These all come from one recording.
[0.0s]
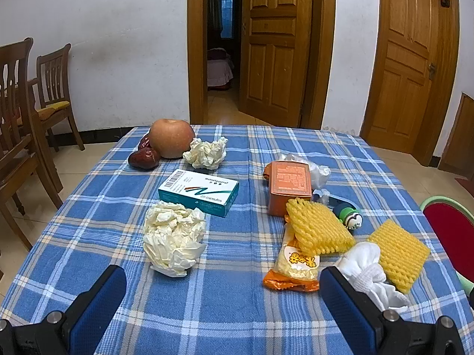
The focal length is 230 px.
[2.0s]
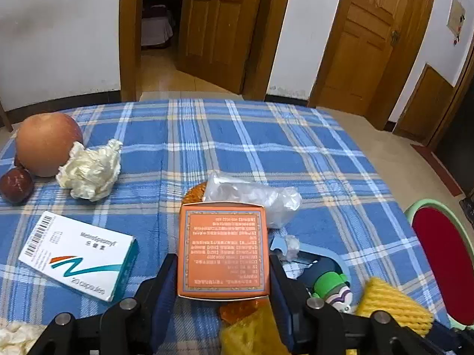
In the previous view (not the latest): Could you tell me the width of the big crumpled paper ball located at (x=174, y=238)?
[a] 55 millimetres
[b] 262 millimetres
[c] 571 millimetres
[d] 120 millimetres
[a]

